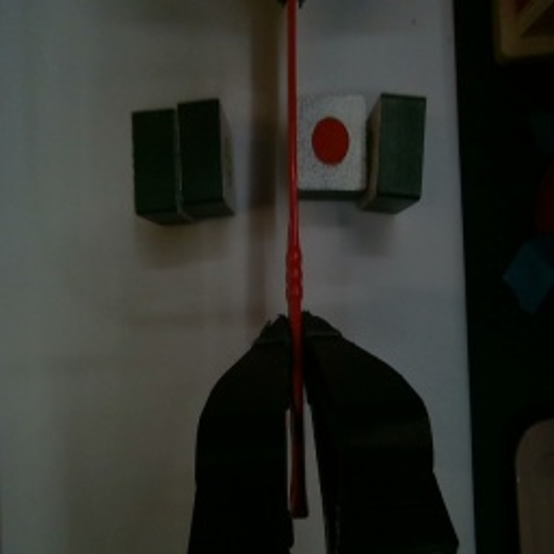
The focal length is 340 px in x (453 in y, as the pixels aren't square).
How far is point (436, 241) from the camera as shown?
212mm

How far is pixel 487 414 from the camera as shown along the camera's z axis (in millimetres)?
206

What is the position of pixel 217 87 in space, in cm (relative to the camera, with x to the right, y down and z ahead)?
(-4.0, -9.3, 22.0)

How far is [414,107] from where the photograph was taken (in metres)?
0.171

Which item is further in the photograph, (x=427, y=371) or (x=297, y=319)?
(x=427, y=371)

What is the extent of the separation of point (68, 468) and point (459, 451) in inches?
9.62

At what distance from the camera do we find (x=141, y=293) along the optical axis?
0.706ft

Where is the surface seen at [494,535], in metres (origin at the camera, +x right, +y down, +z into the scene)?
(0.130, 0.117, 0.202)

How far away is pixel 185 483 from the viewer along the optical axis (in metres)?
0.209

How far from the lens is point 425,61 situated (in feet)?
0.709

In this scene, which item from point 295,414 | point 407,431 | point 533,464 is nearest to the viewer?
point 407,431

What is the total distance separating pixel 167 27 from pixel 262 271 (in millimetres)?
138

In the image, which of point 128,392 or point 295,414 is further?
point 128,392

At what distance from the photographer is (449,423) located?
207mm

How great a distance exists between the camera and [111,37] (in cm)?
22.3

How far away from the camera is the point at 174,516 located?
209 mm

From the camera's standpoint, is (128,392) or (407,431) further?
(128,392)

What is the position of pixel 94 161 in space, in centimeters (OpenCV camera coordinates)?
(-12.1, -5.7, 22.0)

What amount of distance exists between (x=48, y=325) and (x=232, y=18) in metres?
0.191

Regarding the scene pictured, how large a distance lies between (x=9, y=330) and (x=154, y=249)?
101 millimetres

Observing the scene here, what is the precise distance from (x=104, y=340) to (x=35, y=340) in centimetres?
4.5

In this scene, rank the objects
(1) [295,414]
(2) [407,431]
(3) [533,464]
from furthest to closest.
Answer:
1. (3) [533,464]
2. (1) [295,414]
3. (2) [407,431]

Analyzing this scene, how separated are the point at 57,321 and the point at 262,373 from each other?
7.37 inches
